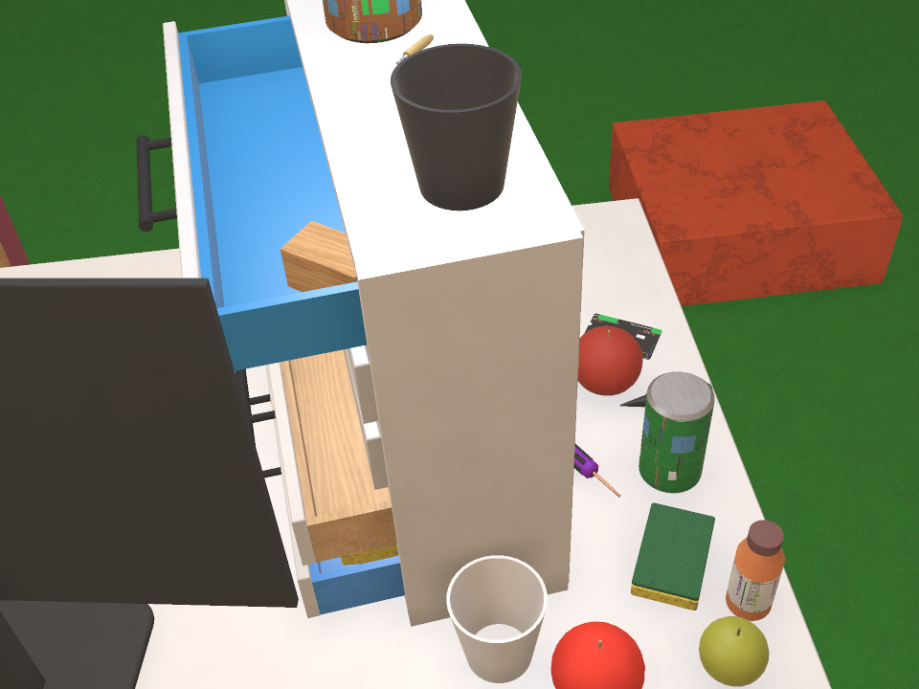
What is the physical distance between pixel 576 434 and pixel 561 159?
1.867 m

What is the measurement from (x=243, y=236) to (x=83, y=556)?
11.19 inches

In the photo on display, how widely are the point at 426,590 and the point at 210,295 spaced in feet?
1.465

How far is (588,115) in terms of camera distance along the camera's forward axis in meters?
3.085

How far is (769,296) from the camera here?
98.51 inches

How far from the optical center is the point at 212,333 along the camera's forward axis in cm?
65.3

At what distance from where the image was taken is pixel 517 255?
2.388ft

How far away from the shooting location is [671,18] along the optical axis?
11.373 ft

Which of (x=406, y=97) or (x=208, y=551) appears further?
(x=208, y=551)

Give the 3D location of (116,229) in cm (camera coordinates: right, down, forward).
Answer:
(-90.3, -30.4, 280.6)

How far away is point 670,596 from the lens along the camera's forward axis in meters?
1.009

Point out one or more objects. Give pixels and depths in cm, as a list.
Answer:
- plug (416, 47): 91.3 cm
- sponge (673, 556): 103.1 cm

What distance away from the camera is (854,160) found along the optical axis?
8.264 ft

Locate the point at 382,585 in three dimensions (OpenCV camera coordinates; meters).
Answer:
(-0.073, 0.227, 1.004)

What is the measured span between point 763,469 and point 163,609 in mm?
1418

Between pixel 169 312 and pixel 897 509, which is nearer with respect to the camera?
pixel 169 312

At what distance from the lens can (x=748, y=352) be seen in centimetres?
237.4

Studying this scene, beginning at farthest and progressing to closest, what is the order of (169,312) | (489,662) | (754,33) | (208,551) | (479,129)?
(754,33), (489,662), (208,551), (479,129), (169,312)
